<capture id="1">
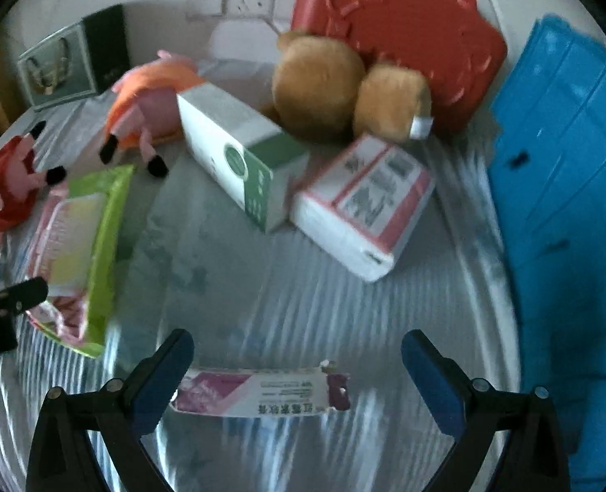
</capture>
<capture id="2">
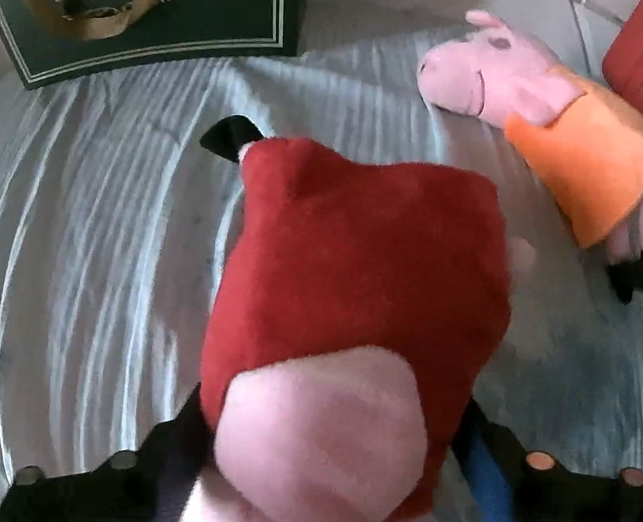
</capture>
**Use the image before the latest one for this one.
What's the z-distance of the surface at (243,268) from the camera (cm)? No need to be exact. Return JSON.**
{"value_cm": 19}

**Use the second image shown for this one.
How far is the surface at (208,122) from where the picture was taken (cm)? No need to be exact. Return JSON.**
{"value_cm": 21}

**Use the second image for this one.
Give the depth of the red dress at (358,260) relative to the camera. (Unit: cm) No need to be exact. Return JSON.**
{"value_cm": 9}

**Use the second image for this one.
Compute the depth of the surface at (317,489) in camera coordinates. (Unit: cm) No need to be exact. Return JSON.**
{"value_cm": 6}

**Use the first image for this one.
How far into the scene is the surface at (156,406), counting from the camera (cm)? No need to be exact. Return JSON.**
{"value_cm": 7}

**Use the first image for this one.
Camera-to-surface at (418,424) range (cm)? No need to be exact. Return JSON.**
{"value_cm": 15}

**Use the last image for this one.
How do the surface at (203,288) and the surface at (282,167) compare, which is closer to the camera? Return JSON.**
{"value": "surface at (282,167)"}

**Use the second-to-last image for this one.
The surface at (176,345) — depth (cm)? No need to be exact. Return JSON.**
{"value_cm": 9}

